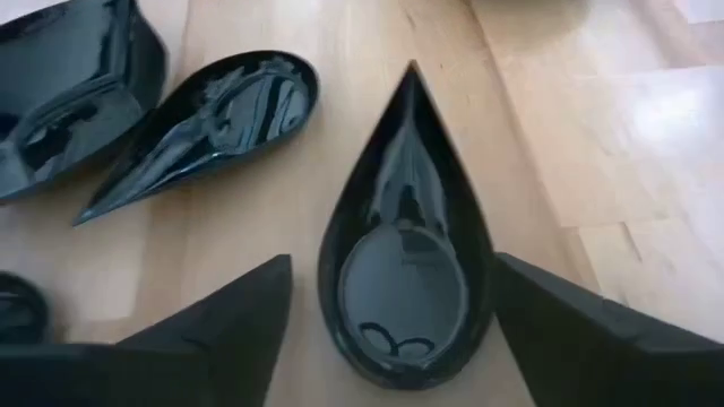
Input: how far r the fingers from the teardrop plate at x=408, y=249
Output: 1.1 cm
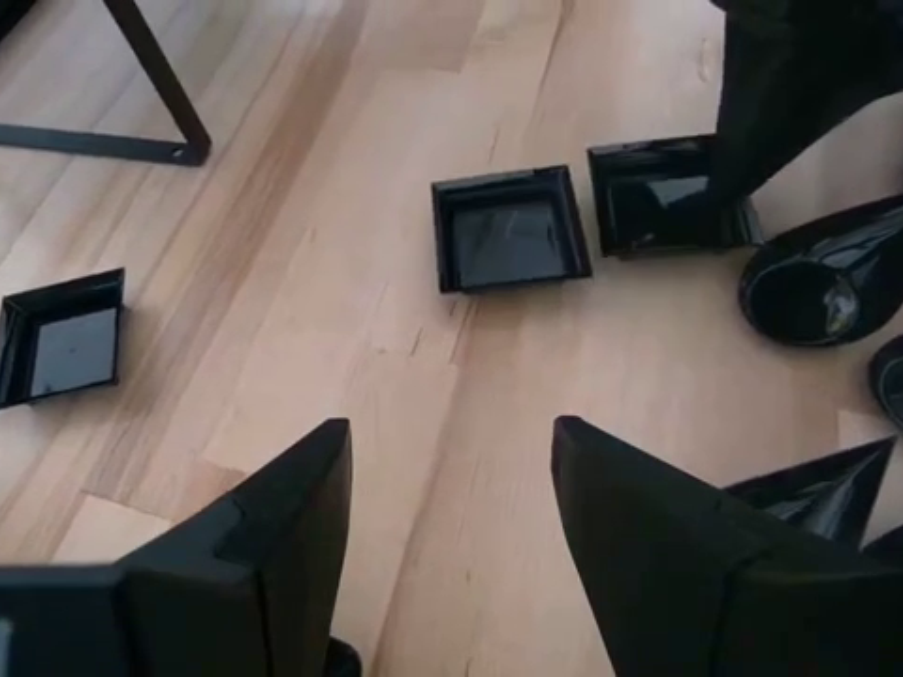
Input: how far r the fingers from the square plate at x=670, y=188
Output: 21.0 cm
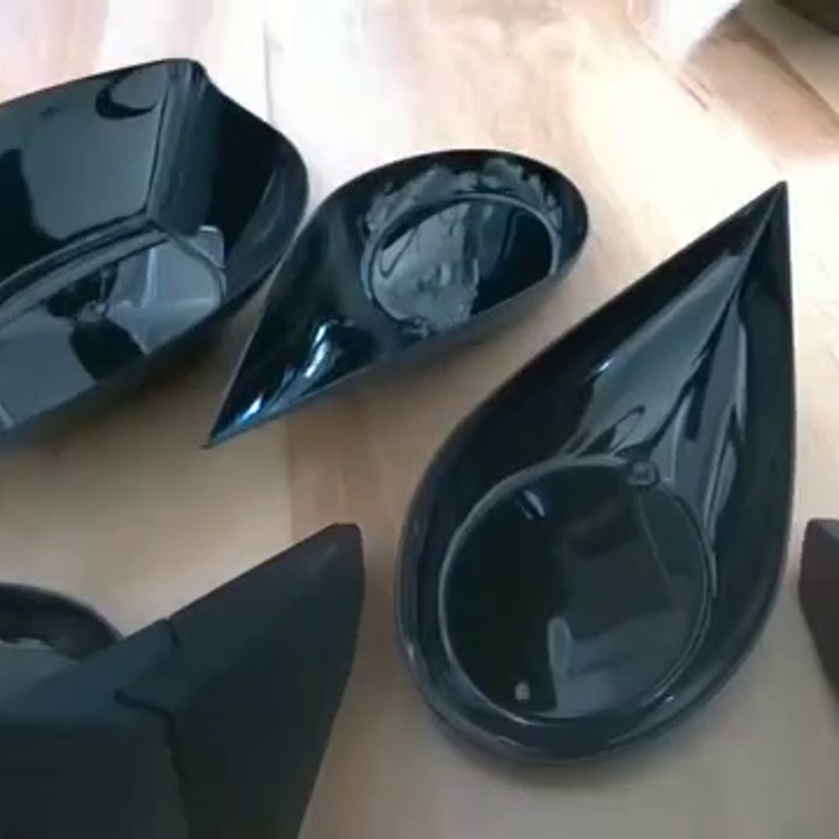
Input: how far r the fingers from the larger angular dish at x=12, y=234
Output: 11.6 cm
